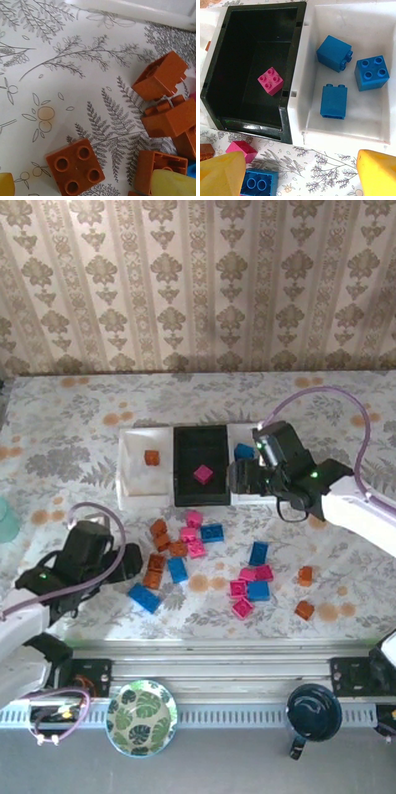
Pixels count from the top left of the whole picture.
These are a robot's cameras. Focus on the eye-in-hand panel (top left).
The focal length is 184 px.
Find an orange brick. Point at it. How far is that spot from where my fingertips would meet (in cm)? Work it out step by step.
Where the fingertips would meet: at (82, 180), depth ≈ 9.4 cm
Orange brick: at (75, 169), depth ≈ 12.4 cm
Forward = object depth - fingertip depth = 12.4 - 9.4 = 3.0 cm
Right of the fingertips ≈ -0.4 cm
Down from the fingertips ≈ 0.3 cm
Distance = √(forward² + right² + down²) = √(3.0² + (-0.4)² + 0.3²) = 3.0 cm
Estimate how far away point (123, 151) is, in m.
0.154
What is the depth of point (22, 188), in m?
0.129
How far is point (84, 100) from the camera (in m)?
0.151
